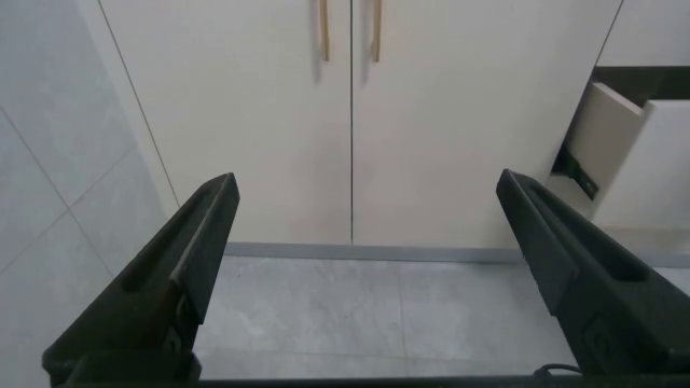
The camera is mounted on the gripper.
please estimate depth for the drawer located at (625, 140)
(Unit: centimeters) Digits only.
53.7
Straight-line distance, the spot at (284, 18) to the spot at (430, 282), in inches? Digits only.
28.5
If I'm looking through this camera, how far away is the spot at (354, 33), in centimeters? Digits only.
58.4
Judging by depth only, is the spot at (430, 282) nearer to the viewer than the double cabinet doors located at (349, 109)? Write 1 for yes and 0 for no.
0
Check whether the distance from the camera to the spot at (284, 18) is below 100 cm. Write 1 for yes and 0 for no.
1
